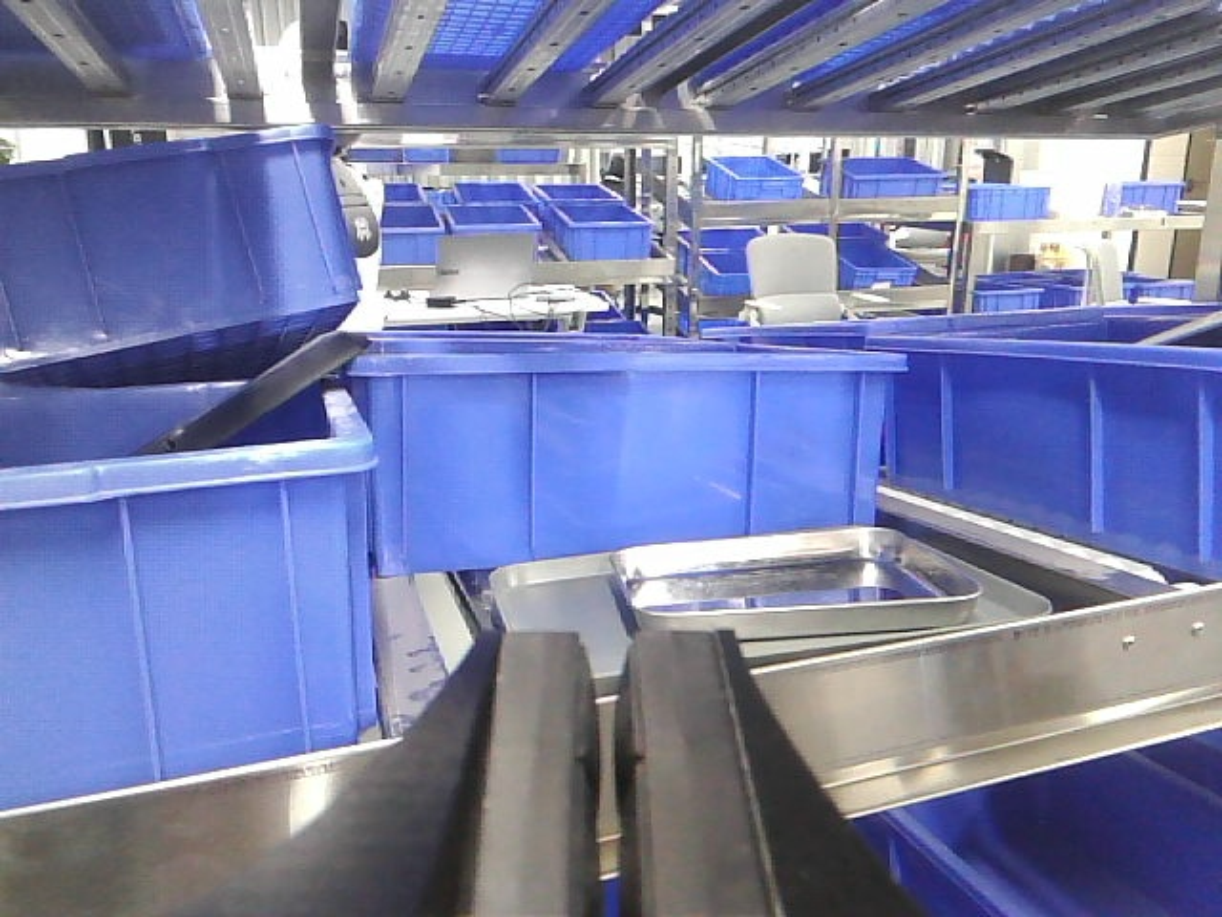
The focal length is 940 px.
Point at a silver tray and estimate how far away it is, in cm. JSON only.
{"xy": [821, 581], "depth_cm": 74.9}
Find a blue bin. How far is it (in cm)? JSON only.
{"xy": [184, 621], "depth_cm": 45.3}
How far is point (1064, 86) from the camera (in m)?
1.280
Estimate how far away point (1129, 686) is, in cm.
60.8
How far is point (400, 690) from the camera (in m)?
0.542
